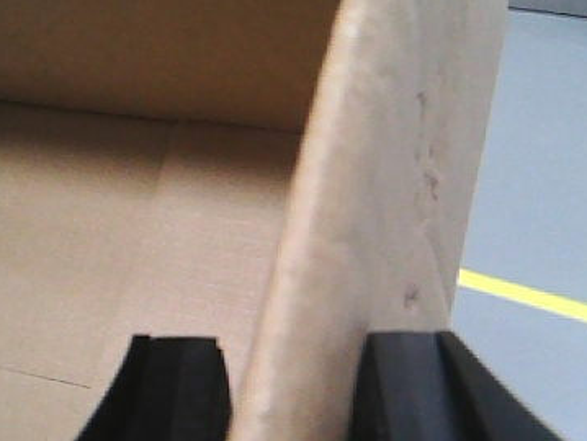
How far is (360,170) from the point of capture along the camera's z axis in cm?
10.7

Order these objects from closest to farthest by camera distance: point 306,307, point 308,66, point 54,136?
point 306,307 < point 308,66 < point 54,136

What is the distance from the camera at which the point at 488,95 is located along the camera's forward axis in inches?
10.53

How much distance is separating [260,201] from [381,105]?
0.775ft

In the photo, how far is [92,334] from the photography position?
344mm

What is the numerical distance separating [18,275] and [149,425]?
28.0 centimetres

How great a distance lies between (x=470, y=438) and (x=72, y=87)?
0.927 feet

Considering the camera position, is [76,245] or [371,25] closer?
[371,25]

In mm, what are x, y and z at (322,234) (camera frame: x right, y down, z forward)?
(4, 2, 100)

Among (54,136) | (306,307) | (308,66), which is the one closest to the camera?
(306,307)

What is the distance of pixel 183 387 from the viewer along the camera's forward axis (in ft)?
0.339

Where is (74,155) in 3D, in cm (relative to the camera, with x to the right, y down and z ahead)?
(-10.3, -3.0, 37.3)

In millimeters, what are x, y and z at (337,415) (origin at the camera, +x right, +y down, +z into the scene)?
(6, 25, 103)

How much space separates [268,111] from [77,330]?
4.91 inches

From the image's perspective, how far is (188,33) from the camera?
27.8 cm

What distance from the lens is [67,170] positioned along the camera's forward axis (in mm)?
370

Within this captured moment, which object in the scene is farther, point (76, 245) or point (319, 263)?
point (76, 245)

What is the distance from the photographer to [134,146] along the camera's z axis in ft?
1.208

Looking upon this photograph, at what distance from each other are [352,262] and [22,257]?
28.6 centimetres

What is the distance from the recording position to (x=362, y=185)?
0.108 meters

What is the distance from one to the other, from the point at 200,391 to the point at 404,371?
2.6 centimetres

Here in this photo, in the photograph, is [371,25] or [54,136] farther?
[54,136]

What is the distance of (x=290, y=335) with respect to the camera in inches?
3.73
